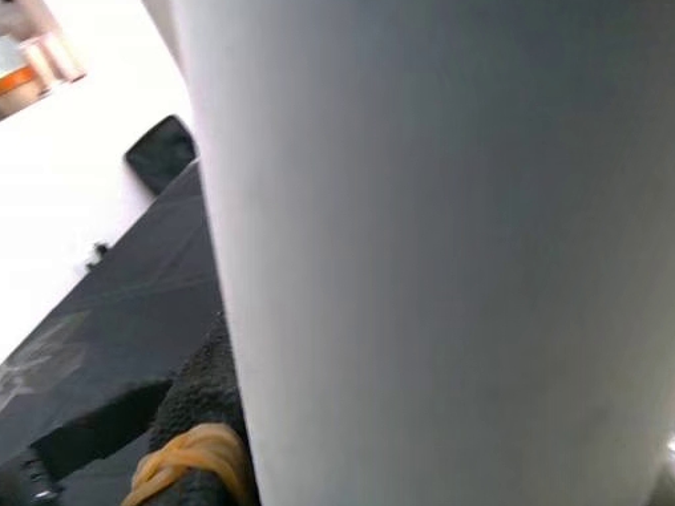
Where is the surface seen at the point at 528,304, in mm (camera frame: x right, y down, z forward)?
(17, 4, 47)

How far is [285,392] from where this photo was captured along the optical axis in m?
0.06

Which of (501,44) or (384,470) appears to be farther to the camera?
(384,470)

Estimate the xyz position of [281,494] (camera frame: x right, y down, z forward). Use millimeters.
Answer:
(-7, 29, 66)

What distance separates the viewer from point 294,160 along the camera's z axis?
4.7cm

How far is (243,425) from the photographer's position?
0.222 ft

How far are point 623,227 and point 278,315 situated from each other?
33 mm

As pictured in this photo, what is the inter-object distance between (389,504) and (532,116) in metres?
0.04

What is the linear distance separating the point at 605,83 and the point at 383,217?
20 mm

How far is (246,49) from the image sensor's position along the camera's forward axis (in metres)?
0.04

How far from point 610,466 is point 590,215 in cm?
3.2

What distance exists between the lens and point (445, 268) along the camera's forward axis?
0.05 m

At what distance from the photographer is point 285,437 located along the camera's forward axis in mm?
63

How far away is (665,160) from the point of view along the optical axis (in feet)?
0.14

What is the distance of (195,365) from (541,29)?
0.206ft

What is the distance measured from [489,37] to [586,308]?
0.081 ft

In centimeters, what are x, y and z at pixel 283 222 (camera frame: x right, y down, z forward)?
(-0.5, -0.3, 5.0)

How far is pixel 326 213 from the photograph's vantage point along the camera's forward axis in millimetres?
48

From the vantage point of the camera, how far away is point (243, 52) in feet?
0.15
